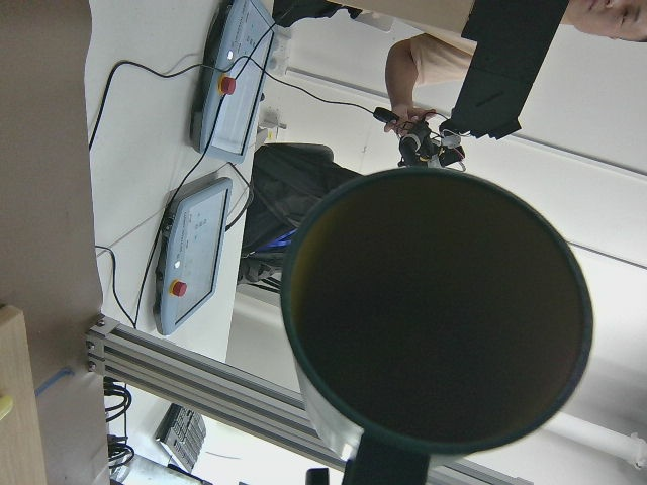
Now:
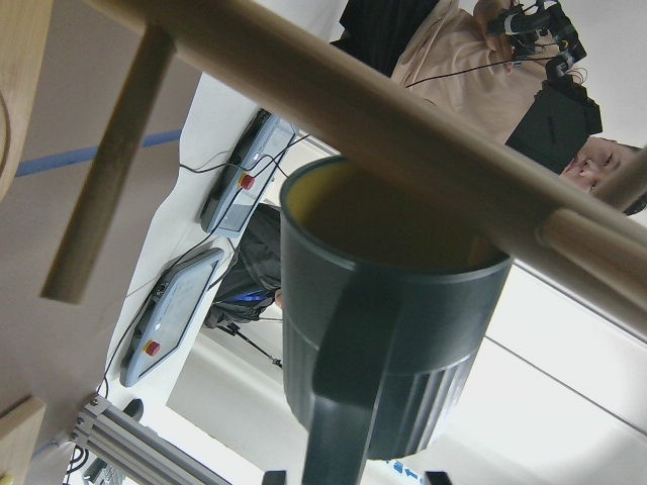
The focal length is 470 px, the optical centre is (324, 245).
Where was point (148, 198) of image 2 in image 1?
[64, 44]
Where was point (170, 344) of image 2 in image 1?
[202, 287]
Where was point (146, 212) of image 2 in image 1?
[70, 67]
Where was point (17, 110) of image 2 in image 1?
out of view
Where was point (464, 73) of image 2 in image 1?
out of view
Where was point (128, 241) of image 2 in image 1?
[61, 107]
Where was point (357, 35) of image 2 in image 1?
out of view
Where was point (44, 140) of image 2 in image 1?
out of view
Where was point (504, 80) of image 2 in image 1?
out of view
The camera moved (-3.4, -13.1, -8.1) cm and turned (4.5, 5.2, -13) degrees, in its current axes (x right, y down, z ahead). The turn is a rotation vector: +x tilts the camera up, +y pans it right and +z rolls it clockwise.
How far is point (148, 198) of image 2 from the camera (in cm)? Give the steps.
In image 1: (64, 44)
Lens distortion: small
Corrected for the turn = (64, 44) rotated by (-4.5, -5.2, 13) degrees = (66, 19)
Disparity in y = 19 - 198 = -179 px
Pixels from centre = 19 - 245 = -226 px
Depth = (focal length * move down - pixels from centre * move ahead) / disparity = (470 * (-13.1) - (-226) * (-8.1)) / (-179) = (-6157 - 1830.6) / (-179) = -7987.6 / (-179) = 44.6 cm
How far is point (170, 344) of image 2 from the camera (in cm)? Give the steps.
In image 1: (202, 287)
Lens distortion: small
Corrected for the turn = (202, 287) rotated by (-4.5, -5.2, 13) degrees = (143, 291)
Disparity in y = 291 - 344 = -53 px
Pixels from centre = 291 - 245 = 46 px
Depth = (focal length * move down - pixels from centre * move ahead) / disparity = (470 * (-13.1) - 46 * (-8.1)) / (-53) = (-6157 - (-372.6)) / (-53) = -5784.4 / (-53) = 109.1 cm
